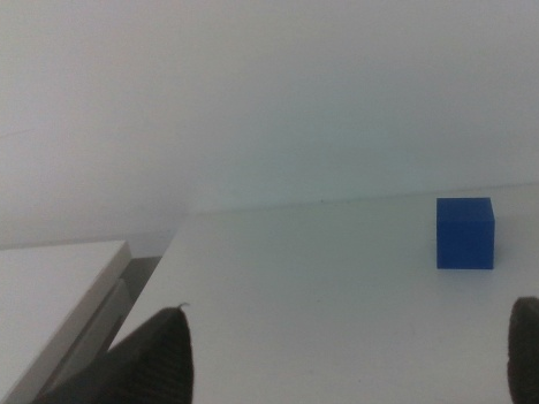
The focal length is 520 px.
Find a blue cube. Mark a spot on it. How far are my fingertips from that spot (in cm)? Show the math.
Where the fingertips would meet: pixel (355, 335), depth ≈ 11.9 cm
Blue cube: pixel (465, 233), depth ≈ 47.1 cm
Ahead = object depth − fingertip depth = 47.1 − 11.9 = 35.2 cm
Right of the fingertips ≈ 11.1 cm
Down from the fingertips ≈ -0.8 cm
Straight-line distance = √(ahead² + right² + down²) = √(35.2² + 11.1² + (-0.8)²) = 36.9 cm
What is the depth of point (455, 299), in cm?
44.9
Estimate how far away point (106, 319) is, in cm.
54.0
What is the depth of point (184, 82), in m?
0.606
